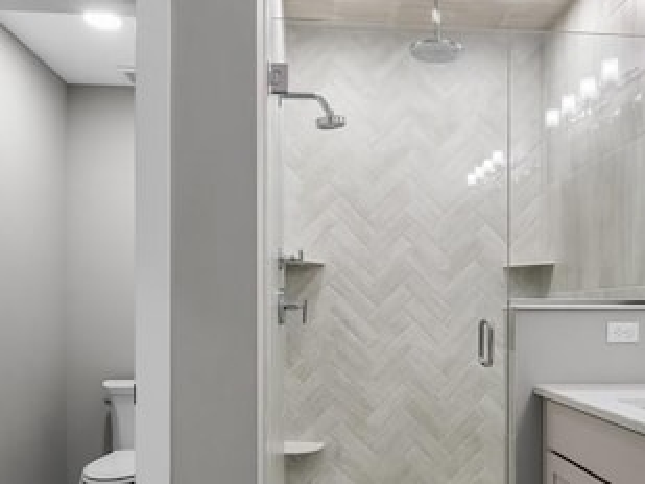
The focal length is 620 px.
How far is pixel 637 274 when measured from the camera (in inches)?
93.9

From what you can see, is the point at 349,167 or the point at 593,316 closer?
the point at 593,316

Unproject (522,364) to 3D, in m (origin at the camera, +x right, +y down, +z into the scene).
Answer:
(0.71, 0.43, 2.09)

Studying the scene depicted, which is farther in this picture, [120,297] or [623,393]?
[120,297]

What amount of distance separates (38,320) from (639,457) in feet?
9.17

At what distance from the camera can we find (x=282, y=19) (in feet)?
8.52

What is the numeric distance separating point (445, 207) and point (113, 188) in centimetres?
184

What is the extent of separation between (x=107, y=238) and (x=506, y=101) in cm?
224

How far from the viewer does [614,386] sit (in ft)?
6.73

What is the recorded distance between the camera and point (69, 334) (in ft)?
11.4

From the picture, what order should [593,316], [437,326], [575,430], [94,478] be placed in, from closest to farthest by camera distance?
[575,430] → [593,316] → [94,478] → [437,326]

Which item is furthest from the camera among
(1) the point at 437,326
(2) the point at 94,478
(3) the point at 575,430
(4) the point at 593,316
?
(1) the point at 437,326

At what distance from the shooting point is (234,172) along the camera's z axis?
183cm

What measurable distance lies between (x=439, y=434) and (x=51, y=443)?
6.62ft

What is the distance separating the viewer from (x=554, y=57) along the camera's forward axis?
280 centimetres

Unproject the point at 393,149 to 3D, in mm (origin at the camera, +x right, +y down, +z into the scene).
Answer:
(371, -465, 3169)

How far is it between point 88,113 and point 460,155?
6.83ft

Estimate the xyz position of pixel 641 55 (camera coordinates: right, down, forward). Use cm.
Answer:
(131, -76, 249)

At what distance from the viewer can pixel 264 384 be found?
1904 millimetres

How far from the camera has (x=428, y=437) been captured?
3.06 metres

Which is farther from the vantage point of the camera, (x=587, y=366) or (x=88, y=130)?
(x=88, y=130)

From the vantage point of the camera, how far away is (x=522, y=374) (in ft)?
6.87

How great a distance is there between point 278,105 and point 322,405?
1.53 m
